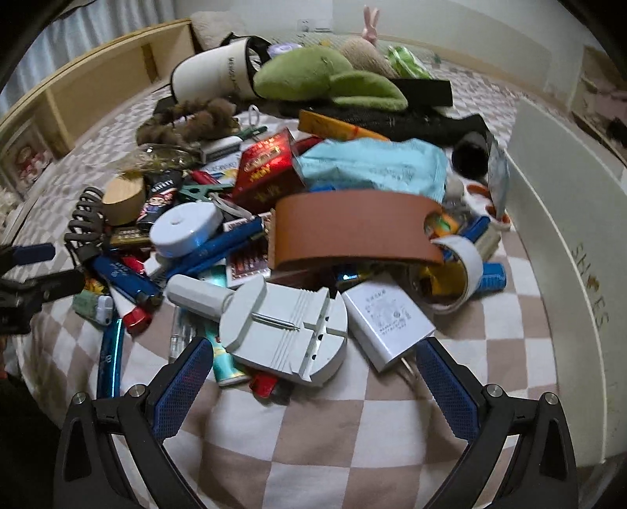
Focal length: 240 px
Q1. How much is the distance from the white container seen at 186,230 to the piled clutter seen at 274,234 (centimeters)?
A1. 6.3

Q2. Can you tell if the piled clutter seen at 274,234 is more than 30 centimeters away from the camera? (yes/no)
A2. no

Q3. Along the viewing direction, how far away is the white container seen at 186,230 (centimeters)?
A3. 14.8

